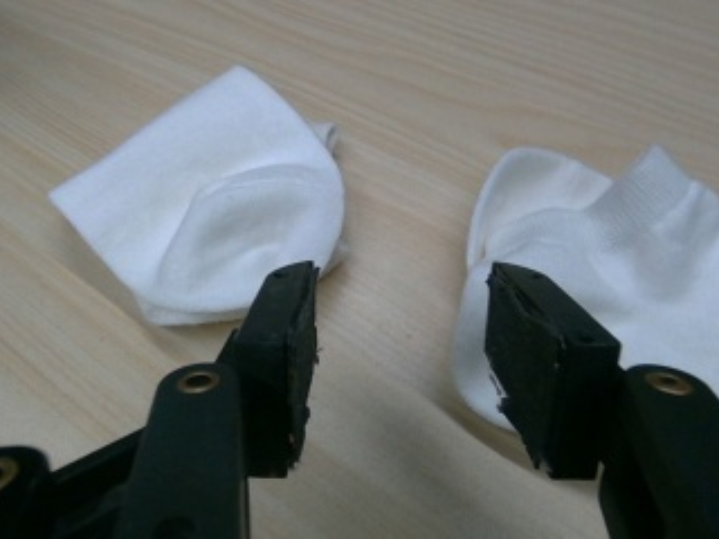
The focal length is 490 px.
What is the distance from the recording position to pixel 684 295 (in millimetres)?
135

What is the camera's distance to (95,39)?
23.2 cm

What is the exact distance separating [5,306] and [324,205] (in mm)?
105

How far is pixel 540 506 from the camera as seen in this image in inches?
4.77

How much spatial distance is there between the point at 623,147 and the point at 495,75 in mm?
63

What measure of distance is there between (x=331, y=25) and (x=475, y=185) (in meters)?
0.12

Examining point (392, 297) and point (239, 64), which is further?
point (239, 64)

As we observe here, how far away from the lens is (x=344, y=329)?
0.15 m

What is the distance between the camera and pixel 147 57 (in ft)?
0.73

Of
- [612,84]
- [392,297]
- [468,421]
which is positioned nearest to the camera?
[468,421]

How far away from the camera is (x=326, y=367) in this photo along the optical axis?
14.1cm

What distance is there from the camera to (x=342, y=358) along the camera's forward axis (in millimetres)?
143

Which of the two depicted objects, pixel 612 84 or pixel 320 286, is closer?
pixel 320 286

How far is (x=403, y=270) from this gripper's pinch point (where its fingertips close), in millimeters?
48

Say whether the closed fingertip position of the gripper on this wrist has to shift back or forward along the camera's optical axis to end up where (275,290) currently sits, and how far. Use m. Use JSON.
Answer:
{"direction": "back", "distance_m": 0.026}

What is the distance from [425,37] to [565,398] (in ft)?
0.68

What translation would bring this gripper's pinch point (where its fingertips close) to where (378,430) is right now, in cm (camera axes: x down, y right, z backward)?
(3.7, -0.3, -1.9)

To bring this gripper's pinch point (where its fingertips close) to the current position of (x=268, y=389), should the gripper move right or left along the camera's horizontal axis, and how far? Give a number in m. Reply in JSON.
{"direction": "left", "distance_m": 0.022}

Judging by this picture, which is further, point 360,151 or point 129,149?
point 360,151

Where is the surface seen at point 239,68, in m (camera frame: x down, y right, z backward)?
(-0.075, -0.045, -0.182)

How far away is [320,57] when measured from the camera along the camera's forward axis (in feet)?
0.73

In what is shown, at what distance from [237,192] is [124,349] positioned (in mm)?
57

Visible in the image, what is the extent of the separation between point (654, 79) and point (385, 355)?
0.590ft

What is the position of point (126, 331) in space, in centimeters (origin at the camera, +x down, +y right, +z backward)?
(1.9, -7.0, -14.8)

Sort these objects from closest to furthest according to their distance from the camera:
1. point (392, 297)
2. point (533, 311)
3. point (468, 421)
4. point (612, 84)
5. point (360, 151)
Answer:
point (533, 311) < point (468, 421) < point (392, 297) < point (360, 151) < point (612, 84)

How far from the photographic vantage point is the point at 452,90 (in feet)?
0.69

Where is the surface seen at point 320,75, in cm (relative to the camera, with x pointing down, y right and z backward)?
(-8.6, -1.7, -21.6)
